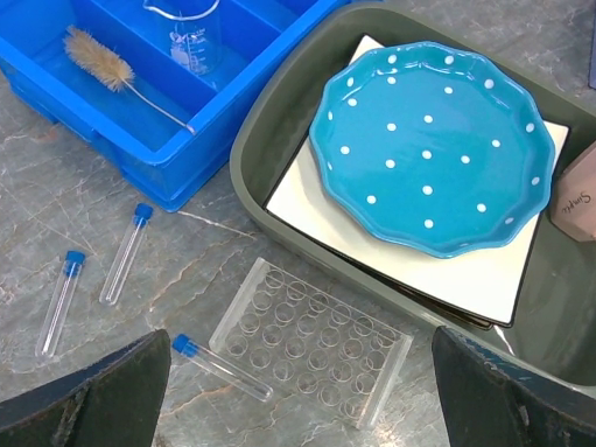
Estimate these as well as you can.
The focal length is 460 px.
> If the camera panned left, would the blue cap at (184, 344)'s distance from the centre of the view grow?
no
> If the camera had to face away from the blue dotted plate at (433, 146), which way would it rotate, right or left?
left
